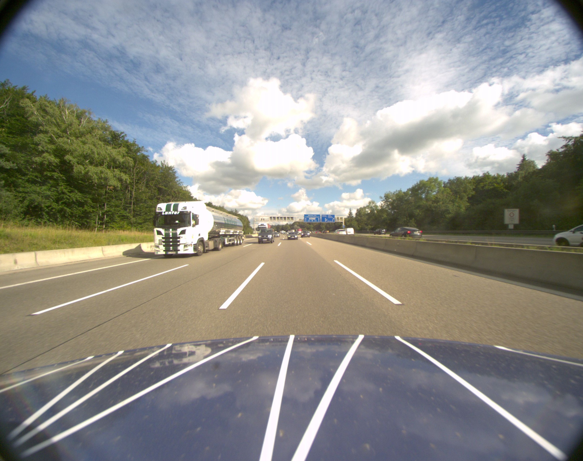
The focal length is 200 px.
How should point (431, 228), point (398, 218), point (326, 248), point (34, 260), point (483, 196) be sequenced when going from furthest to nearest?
point (483, 196)
point (398, 218)
point (431, 228)
point (326, 248)
point (34, 260)

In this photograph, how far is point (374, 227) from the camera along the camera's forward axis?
258ft

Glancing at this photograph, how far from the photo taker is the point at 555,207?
90.1 feet

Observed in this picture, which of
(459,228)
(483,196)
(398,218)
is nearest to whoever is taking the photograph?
(459,228)

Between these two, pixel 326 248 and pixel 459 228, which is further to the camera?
pixel 459 228

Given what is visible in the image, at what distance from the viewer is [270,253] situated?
590 inches

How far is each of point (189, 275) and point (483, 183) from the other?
288 feet

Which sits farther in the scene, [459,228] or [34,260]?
[459,228]

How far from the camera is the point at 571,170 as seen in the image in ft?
97.5

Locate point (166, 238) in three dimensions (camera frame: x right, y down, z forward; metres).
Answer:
(-7.81, 0.35, 12.71)

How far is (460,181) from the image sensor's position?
5856 centimetres

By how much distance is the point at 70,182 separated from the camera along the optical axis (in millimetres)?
25947

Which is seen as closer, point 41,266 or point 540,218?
point 41,266

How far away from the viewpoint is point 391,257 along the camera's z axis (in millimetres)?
11177

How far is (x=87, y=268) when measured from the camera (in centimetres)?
1050

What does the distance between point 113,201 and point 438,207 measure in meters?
65.3

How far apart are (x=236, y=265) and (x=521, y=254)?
10453 mm

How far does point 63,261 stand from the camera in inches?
444

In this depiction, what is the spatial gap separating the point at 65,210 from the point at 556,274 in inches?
1527

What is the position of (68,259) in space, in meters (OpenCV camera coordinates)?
(-12.70, 1.51, 11.61)

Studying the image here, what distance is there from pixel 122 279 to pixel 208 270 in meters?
3.05

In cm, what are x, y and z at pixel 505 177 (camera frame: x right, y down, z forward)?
(7100, -1840, 6825)

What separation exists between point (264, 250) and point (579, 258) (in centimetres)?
1578
